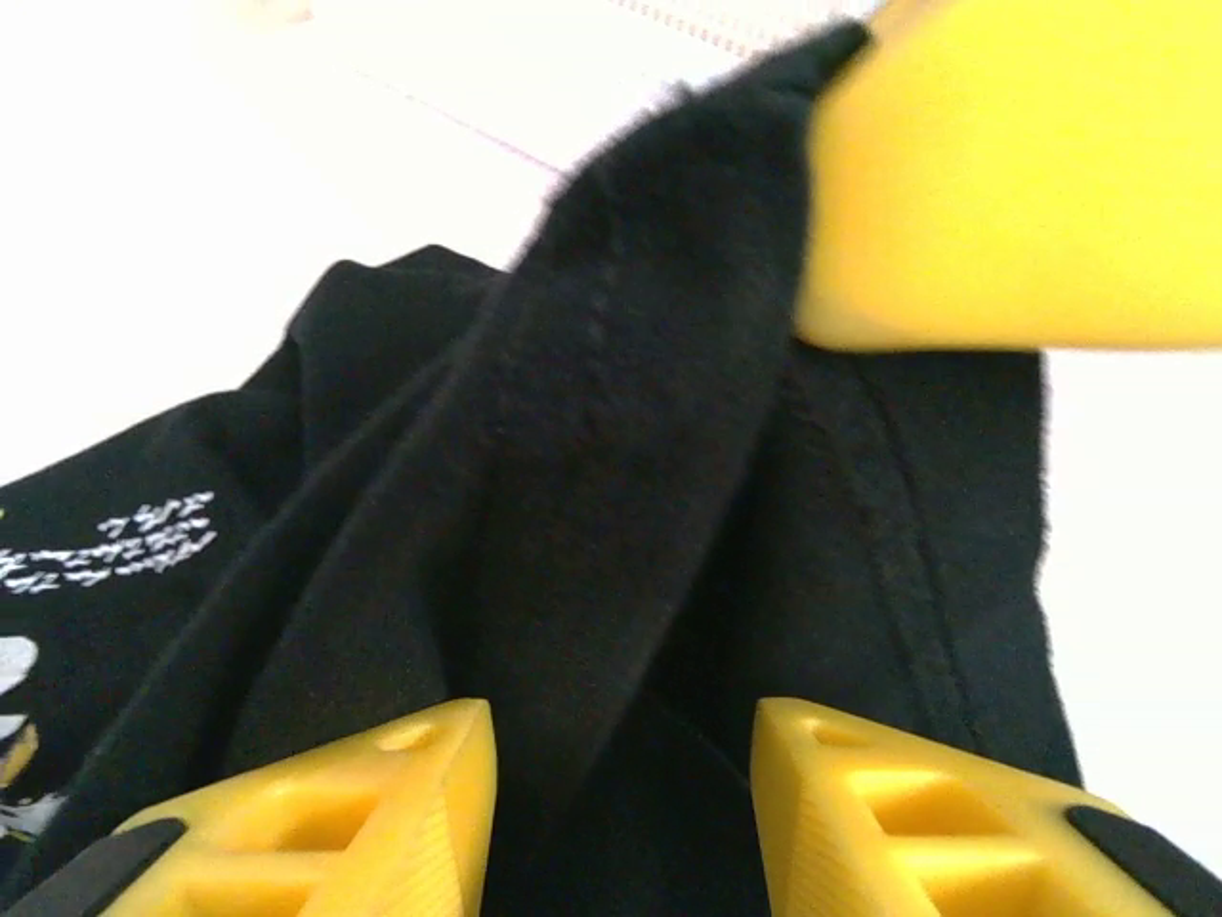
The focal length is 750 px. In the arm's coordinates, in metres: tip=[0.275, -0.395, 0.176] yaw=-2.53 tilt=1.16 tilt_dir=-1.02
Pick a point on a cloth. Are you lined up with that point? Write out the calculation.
Cloth: pixel (611, 499)
Going straight down, the gripper lands at: (624, 737)
Offset right in the image ≈ -0.006 m
Offset up in the image ≈ 0.010 m
Image right, in the arm's axes = (cos(yaw), sin(yaw)) = (cos(-2.53), sin(-2.53)) = (-0.819, -0.574)
Image up, in the arm's axes = (-sin(yaw), cos(yaw)) = (0.574, -0.819)
Move = offset right × image right + offset up × image up = -0.006 × (-0.819, -0.574) + 0.010 × (0.574, -0.819) = (0.011, -0.005) m
New position = tip + move = (0.275, -0.395) + (0.011, -0.005) = (0.286, -0.400) m
Distance to move = √(0.011² + (-0.005)²) = 0.012 m
Lined up (within 0.02 m)? 0.012 < 0.02, so yes
